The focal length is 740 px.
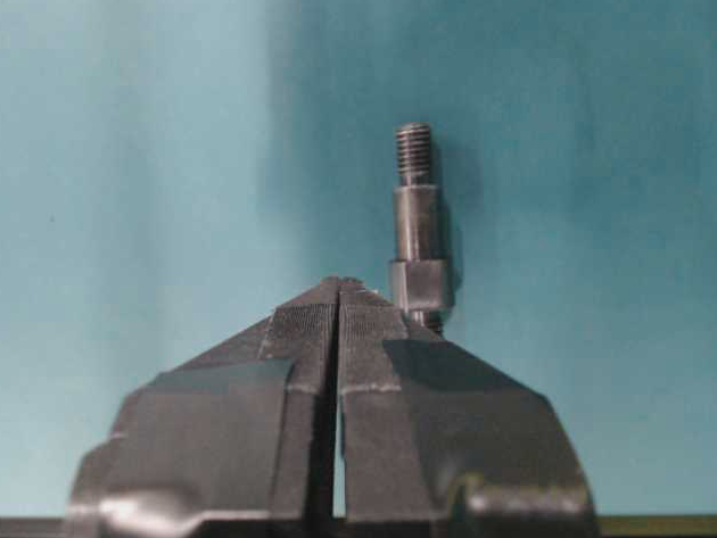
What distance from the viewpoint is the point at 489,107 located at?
22.6cm

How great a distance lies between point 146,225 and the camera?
231 millimetres

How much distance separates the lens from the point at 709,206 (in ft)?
0.760

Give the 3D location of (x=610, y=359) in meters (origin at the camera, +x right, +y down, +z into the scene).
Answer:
(0.082, 0.030, 0.241)

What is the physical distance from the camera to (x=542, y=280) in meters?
0.235

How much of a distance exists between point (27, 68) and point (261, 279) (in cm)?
9.3

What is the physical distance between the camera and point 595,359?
0.240 m

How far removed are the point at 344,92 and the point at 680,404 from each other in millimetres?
149

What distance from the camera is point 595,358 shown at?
24.0cm

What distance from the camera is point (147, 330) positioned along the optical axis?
0.237 meters

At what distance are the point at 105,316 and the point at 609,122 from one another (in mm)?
169

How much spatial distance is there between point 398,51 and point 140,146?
0.274 ft

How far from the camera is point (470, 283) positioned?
0.236m

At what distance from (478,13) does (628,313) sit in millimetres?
105

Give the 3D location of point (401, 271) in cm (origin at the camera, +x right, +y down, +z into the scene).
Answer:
(1.3, 0.1, 22.6)

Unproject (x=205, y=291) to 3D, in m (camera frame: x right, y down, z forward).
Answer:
(-0.049, 0.007, 0.234)

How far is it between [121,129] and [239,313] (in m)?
0.067

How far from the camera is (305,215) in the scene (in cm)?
23.0
